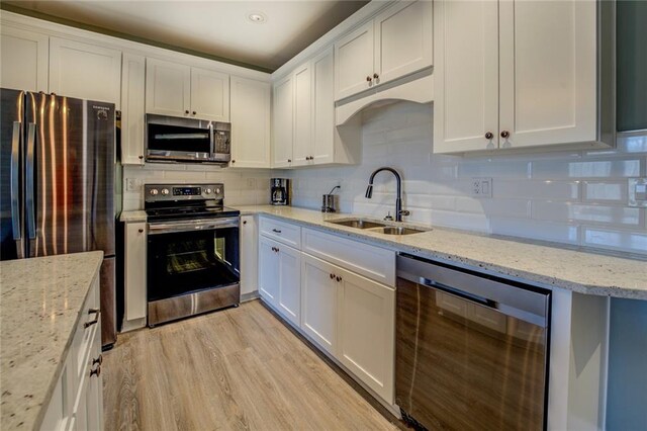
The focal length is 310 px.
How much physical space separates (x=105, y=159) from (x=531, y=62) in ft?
8.31

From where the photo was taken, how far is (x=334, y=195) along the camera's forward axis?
116 inches

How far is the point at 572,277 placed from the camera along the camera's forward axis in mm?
959

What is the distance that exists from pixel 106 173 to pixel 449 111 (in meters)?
2.24

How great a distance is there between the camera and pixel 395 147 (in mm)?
2287

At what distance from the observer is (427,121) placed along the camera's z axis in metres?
2.04

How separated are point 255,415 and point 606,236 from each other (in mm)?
1856

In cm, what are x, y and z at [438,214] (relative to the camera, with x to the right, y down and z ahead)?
(74, 0, 202)

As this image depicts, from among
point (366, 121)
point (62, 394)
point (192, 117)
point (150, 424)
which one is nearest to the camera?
point (62, 394)

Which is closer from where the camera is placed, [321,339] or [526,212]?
[526,212]

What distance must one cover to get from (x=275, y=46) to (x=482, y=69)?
2.32m

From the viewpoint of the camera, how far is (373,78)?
2.04 m

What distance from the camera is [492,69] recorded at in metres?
1.41

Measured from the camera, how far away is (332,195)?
2.94m

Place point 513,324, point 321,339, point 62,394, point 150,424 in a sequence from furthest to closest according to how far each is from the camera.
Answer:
point 321,339, point 150,424, point 513,324, point 62,394

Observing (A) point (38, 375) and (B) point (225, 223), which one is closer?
(A) point (38, 375)

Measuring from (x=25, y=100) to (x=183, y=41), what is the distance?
1.62 metres

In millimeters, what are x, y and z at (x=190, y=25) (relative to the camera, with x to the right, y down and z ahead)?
(-1170, -1668, 2762)

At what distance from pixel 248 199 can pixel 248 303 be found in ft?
3.95

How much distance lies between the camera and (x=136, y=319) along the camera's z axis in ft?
8.40

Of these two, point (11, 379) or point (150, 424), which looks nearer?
point (11, 379)

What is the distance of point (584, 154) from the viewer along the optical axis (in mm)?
1371

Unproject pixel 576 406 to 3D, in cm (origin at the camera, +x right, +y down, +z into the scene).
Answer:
(81, 61, 101)
